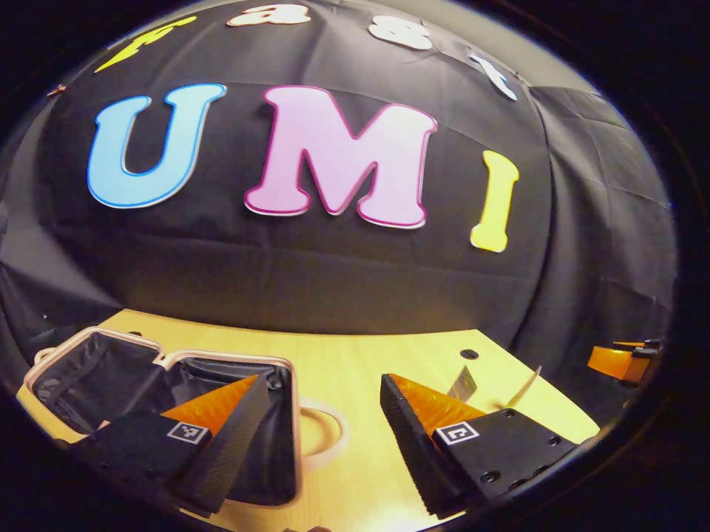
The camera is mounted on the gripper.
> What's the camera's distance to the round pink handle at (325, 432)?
28.3cm
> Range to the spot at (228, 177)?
35.5cm
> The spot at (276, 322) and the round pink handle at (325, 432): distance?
29.6cm
